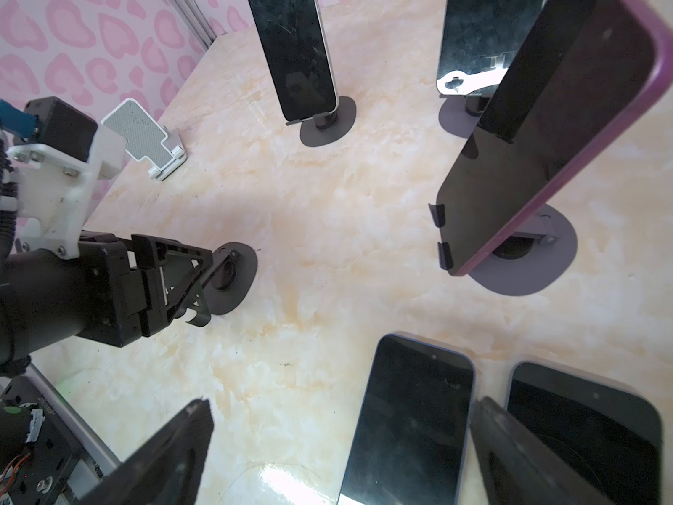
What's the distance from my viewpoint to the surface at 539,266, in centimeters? 21 cm
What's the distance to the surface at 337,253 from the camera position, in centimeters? 29 cm
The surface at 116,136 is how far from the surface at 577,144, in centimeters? 27 cm
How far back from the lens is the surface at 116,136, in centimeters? 20 cm
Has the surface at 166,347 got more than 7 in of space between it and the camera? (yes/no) Yes
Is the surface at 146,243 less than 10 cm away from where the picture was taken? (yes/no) No
